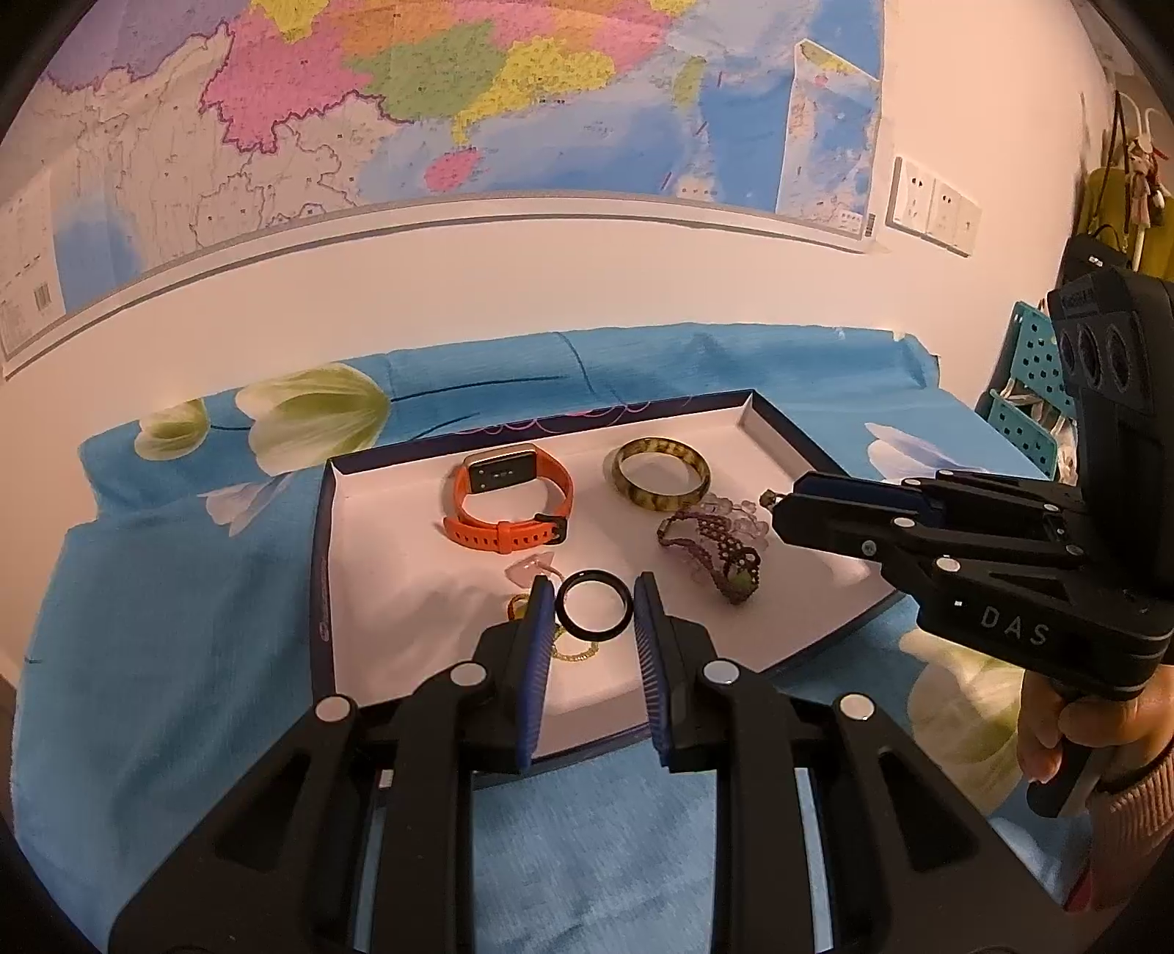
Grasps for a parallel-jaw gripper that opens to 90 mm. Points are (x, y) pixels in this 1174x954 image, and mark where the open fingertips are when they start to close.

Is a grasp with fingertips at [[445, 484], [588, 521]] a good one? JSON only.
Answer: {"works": true}

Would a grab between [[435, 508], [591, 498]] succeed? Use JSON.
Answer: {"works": true}

